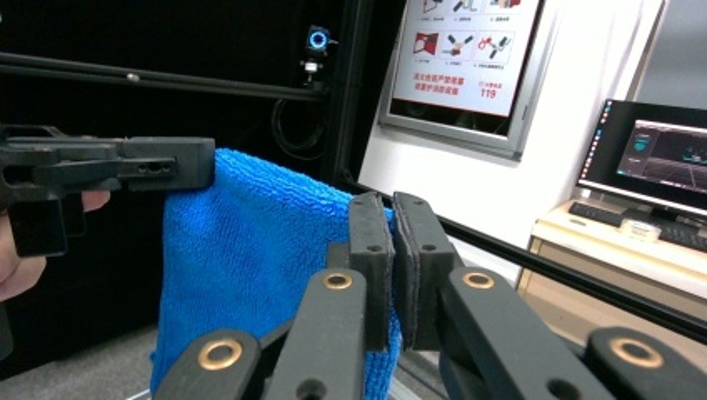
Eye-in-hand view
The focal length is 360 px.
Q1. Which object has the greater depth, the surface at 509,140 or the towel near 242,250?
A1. surface at 509,140

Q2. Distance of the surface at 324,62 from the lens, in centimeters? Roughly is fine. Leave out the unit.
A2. 135

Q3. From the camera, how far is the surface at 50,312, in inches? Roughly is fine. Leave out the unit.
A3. 43

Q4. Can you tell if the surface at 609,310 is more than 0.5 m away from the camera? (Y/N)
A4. Y.

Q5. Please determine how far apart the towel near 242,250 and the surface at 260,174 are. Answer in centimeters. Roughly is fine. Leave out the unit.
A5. 4

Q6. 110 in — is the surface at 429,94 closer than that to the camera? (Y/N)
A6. Y.

